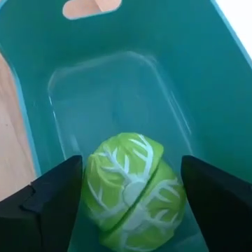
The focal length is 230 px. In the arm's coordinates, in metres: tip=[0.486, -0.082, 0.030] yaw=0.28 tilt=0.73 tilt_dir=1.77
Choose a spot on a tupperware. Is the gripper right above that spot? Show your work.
Tupperware: pixel (237, 91)
Where the gripper would land: (134, 167)
Error right in the picture ≈ 0.048 m
Error up in the picture ≈ 0.033 m
Picture right, in the arm's axes = (cos(yaw), sin(yaw)) = (cos(0.28), sin(0.28)) = (0.961, 0.276)
Picture up, in the arm's axes = (-sin(yaw), cos(yaw)) = (-0.276, 0.961)
Move = error right · picture right + error up · picture up = 0.048 · (0.961, 0.276) + 0.033 · (-0.276, 0.961) = (0.037, 0.045) m
New position = tip + move = (0.486, -0.082) + (0.037, 0.045) = (0.523, -0.037) m
Distance to move = √(0.037² + 0.045²) = 0.058 m
Lined up (within 0.02 m)? 0.058 ≥ 0.02, so no
